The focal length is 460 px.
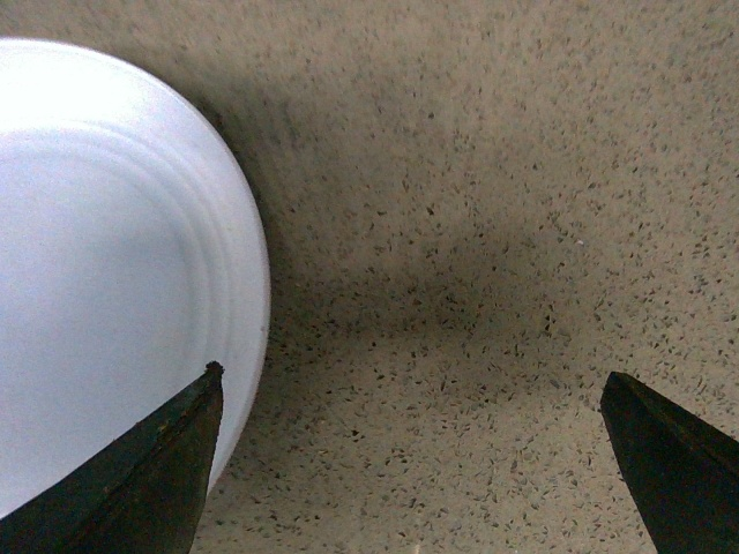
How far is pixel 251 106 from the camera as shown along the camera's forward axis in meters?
0.208

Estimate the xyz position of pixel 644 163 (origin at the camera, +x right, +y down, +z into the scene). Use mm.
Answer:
(122, -53, 202)

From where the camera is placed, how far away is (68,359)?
6.81 inches

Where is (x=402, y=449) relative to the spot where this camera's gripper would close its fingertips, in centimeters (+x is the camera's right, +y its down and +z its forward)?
(0.4, 4.1, 7.5)

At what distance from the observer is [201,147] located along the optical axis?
179mm

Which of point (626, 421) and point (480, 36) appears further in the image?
point (480, 36)

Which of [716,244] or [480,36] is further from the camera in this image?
[480,36]

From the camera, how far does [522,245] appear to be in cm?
19.3

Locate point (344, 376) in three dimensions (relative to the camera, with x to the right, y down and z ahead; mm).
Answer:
(-10, 37, 181)

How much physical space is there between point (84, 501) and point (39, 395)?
137mm

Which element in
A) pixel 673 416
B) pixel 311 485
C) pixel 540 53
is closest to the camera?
pixel 673 416

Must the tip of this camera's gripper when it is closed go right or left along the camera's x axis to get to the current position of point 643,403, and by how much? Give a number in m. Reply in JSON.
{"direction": "right", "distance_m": 0.044}

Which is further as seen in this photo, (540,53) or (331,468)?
(540,53)

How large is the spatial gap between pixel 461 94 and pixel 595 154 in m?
0.066

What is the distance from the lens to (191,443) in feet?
0.276

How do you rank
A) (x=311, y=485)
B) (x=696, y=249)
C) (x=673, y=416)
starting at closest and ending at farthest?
1. (x=673, y=416)
2. (x=311, y=485)
3. (x=696, y=249)

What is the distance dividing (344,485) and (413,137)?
0.147 meters

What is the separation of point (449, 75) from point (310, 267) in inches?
4.37

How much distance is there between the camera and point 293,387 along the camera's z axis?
180 mm

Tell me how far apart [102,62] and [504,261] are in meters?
0.181

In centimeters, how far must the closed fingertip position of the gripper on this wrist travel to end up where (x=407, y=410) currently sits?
8.2

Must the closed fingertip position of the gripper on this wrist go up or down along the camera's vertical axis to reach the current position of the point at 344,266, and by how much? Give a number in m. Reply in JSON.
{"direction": "up", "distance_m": 0.029}

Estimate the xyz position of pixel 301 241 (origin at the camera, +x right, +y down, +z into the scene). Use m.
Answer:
(-0.028, -0.017, 0.192)

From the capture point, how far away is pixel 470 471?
0.173m

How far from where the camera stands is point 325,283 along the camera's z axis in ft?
0.618

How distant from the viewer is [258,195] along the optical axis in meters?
0.197

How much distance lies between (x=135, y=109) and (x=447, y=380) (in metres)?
0.164
